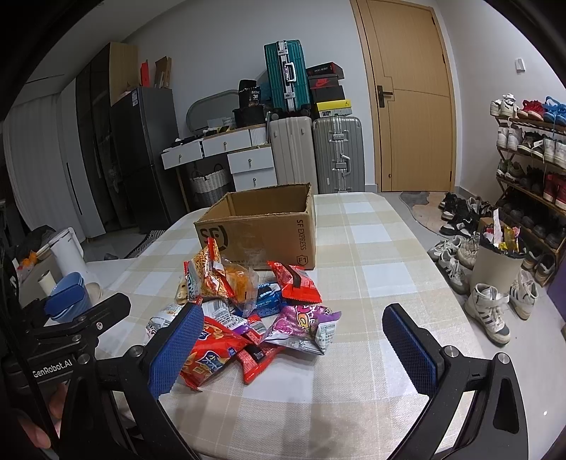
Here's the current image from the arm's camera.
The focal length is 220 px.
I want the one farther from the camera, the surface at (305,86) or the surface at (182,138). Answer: the surface at (182,138)
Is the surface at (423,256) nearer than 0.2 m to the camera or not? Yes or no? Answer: no
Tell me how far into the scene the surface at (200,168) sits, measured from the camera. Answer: about 1.82 m
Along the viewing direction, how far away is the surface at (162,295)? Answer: about 0.37 m
